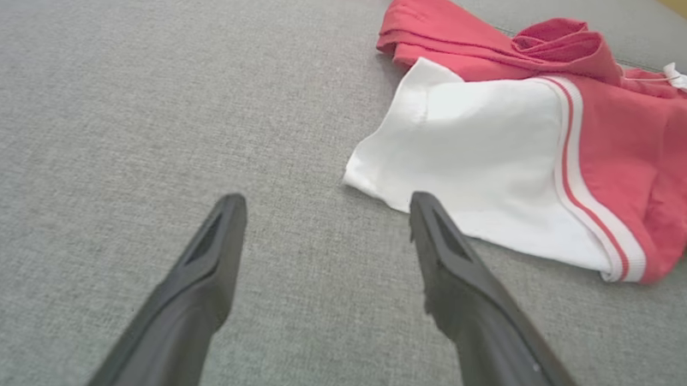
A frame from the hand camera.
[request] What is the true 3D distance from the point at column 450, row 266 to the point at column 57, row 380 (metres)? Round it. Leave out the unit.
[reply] 0.12
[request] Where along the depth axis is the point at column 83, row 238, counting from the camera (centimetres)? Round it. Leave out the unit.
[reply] 15
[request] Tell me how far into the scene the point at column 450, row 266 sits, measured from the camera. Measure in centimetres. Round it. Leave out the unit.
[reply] 8
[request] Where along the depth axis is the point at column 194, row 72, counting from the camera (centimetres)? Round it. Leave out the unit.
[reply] 24
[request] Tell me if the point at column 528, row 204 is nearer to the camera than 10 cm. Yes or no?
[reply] no
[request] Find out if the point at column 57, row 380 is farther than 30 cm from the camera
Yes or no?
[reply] no
